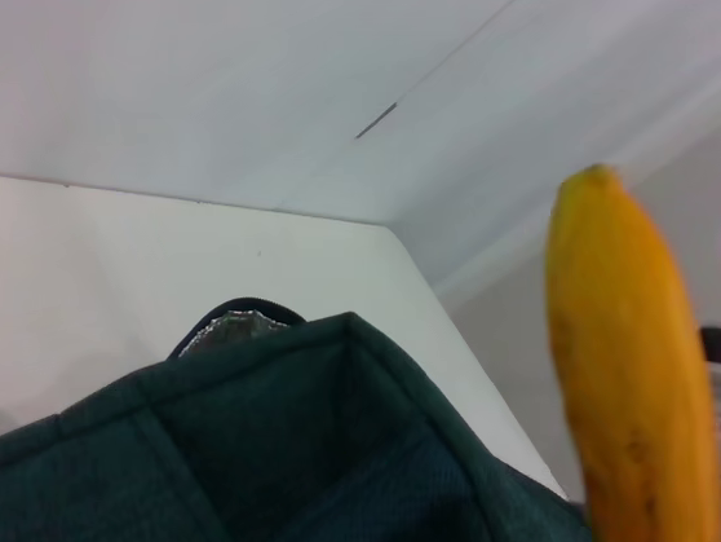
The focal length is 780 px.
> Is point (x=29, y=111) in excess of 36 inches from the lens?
no
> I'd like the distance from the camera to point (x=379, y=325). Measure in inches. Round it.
29 inches
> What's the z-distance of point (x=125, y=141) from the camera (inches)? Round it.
19 inches
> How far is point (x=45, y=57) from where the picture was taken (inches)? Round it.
15 inches
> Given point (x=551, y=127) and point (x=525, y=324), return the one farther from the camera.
point (x=525, y=324)
